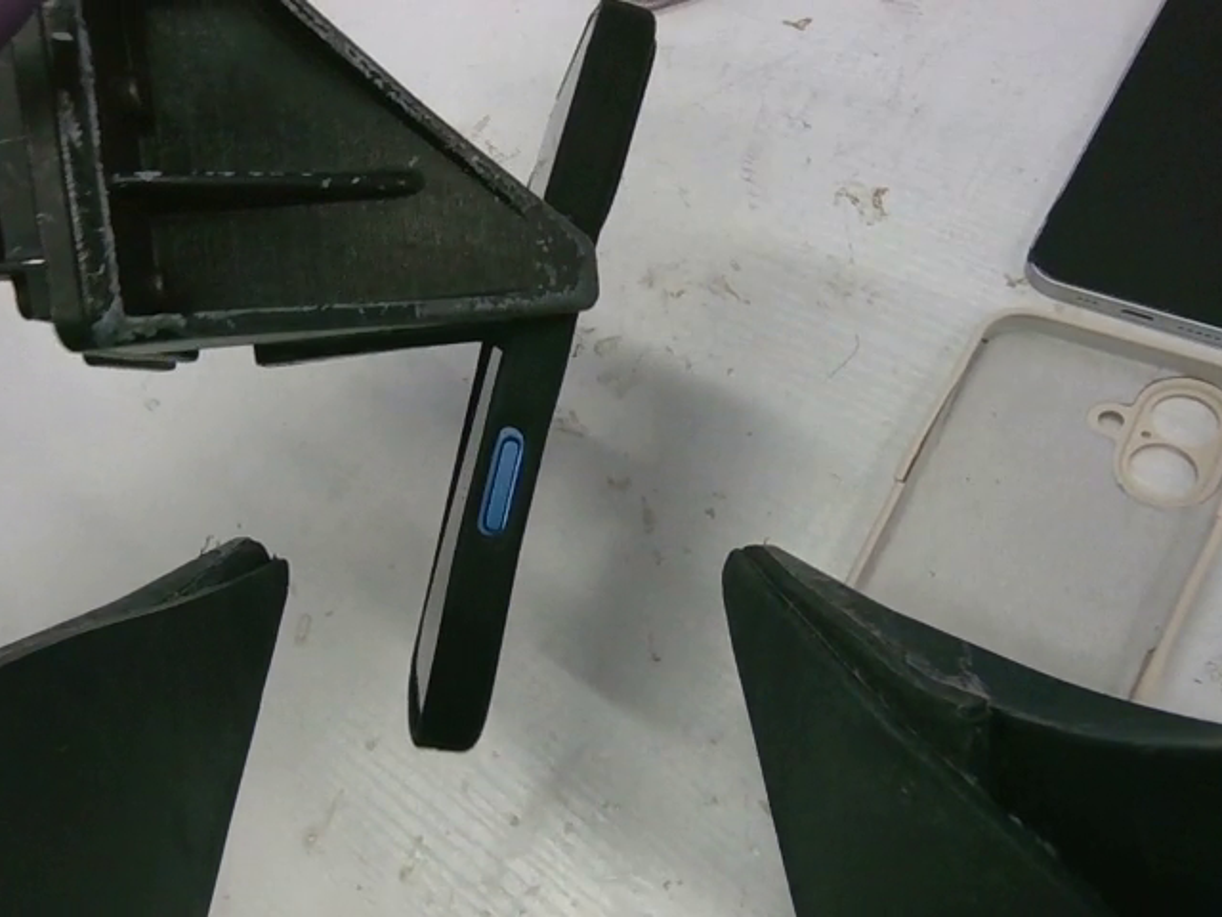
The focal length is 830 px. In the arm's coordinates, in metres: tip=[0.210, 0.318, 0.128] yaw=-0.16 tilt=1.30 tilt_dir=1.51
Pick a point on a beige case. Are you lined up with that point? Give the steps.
Beige case: at (1053, 497)
Spot straight below the gripper: (500, 558)
Gap right in the picture ≈ 0.122 m
Gap up in the picture ≈ 0.042 m
Picture right, in the arm's axes = (cos(yaw), sin(yaw)) = (cos(-0.16), sin(-0.16)) = (0.987, -0.159)
Picture up, in the arm's axes = (-sin(yaw), cos(yaw)) = (0.159, 0.987)
Move = gap right · picture right + gap up · picture up = 0.122 · (0.987, -0.159) + 0.042 · (0.159, 0.987) = (0.127, 0.022) m
Target = tip + move = (0.210, 0.318) + (0.127, 0.022) = (0.337, 0.340) m
Distance to move = √(0.127² + 0.022²) = 0.129 m
Lined up (within 0.02 m)? 0.129 ≥ 0.02, so no
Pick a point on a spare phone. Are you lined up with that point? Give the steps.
Spare phone: at (1194, 172)
Spot straight below the gripper: (500, 558)
Gap right in the picture ≈ 0.181 m
Gap up in the picture ≈ 0.139 m
Picture right, in the arm's axes = (cos(yaw), sin(yaw)) = (cos(-0.16), sin(-0.16)) = (0.987, -0.159)
Picture up, in the arm's axes = (-sin(yaw), cos(yaw)) = (0.159, 0.987)
Move = gap right · picture right + gap up · picture up = 0.181 · (0.987, -0.159) + 0.139 · (0.159, 0.987) = (0.201, 0.108) m
Target = tip + move = (0.210, 0.318) + (0.201, 0.108) = (0.411, 0.426) m
Distance to move = √(0.201² + 0.108²) = 0.228 m
Lined up (within 0.02 m)? 0.228 ≥ 0.02, so no
